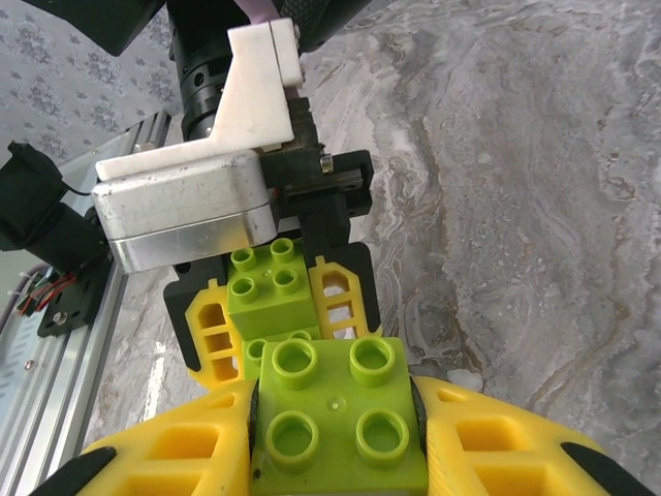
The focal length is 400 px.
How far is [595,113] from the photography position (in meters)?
0.298

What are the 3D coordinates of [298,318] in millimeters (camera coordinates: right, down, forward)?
(-13, 27, 154)

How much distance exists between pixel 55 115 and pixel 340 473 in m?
0.787

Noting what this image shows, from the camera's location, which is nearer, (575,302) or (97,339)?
(575,302)

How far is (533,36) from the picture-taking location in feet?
1.250

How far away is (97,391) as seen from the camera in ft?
1.125

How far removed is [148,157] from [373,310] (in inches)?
4.12

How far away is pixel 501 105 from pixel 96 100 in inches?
24.42

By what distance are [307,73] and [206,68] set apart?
38.7cm

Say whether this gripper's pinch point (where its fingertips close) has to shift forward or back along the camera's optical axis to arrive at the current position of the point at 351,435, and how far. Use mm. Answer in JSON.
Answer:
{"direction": "back", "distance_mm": 19}

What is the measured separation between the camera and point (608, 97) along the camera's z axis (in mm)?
301

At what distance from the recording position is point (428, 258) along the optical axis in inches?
11.13

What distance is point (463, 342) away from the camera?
0.780 feet

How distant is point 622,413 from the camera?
0.614 ft

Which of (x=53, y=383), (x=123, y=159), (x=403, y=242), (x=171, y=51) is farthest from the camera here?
(x=53, y=383)

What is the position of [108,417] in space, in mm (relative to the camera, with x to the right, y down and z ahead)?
(-177, 135, 317)

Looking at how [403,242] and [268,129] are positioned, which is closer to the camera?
[268,129]

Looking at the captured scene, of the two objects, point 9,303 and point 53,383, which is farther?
point 9,303

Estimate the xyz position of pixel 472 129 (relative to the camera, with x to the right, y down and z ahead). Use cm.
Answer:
(11.9, -10.1, 34.1)

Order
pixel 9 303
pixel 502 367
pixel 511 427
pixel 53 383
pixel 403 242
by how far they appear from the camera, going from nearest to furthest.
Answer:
pixel 511 427, pixel 502 367, pixel 403 242, pixel 53 383, pixel 9 303

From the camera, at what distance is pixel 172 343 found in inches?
13.28

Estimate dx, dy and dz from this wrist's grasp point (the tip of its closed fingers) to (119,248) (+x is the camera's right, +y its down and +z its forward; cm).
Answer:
(-5.3, -3.5, 0.5)

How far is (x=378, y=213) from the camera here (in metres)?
0.328

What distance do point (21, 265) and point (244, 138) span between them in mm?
597

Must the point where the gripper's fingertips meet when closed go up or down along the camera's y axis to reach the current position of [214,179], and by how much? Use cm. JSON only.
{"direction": "up", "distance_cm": 5.2}

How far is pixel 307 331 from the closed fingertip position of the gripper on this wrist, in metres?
0.065

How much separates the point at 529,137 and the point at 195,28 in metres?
0.250
